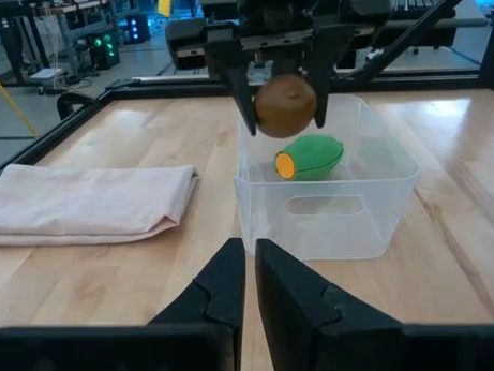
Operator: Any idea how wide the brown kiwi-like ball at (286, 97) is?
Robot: Around 1.8 in
